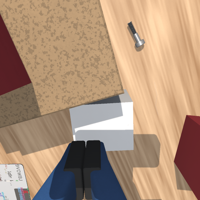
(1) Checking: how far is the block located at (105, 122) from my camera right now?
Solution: Roughly 11.2 cm.
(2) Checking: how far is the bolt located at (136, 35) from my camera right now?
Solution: Roughly 12.5 cm.
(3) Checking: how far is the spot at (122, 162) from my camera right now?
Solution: Roughly 16.7 cm.
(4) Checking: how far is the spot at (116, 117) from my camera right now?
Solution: Roughly 11.0 cm.
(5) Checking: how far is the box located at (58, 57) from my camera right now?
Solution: Roughly 5.8 cm.
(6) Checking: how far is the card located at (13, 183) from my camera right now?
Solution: Roughly 17.9 cm.
